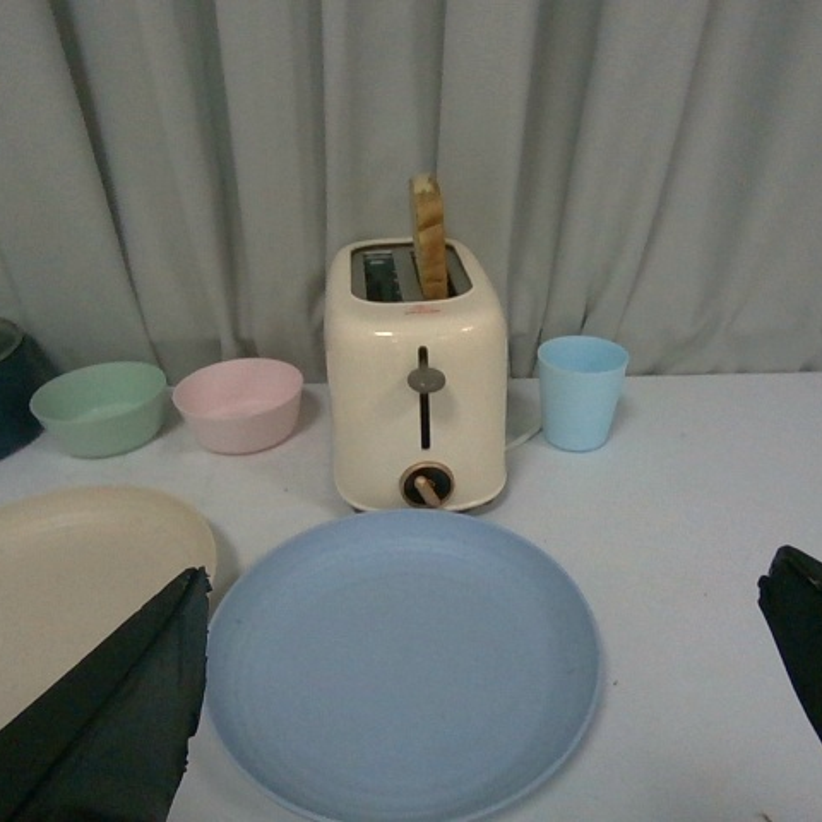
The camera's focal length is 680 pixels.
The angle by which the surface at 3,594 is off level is 1°.
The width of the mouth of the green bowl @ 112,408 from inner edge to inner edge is 11.4 centimeters.
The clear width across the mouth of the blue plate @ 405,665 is 20.6 centimeters.
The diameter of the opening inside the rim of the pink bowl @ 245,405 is 11.0 centimeters.
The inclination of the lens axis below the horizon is 29°.
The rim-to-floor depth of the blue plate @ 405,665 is 2.1 centimeters.
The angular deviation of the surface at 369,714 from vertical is 90°.
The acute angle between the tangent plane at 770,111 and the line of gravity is 2°.
